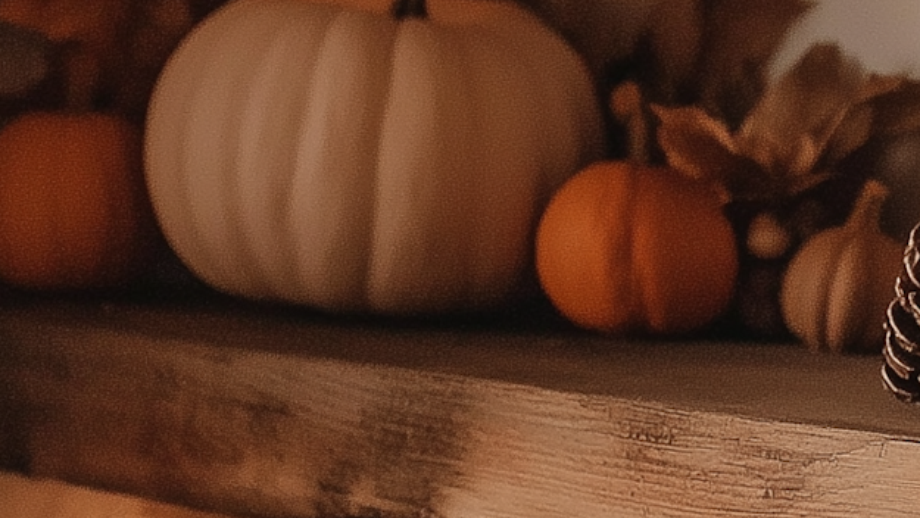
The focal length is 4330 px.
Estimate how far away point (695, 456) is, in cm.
103.7
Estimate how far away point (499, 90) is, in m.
1.222
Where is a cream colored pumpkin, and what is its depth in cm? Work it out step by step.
Location: (364, 146)
Endpoints: (143, 162), (596, 127)
Apparent size = sqrt((596 - 143)**2 + (162 - 127)**2) = 454 px
Physical size ~ 12.7 cm
Depth = focal length * physical size / apparent size = 4330 * 12.7 / 454 = 121.1 cm
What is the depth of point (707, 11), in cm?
126.5
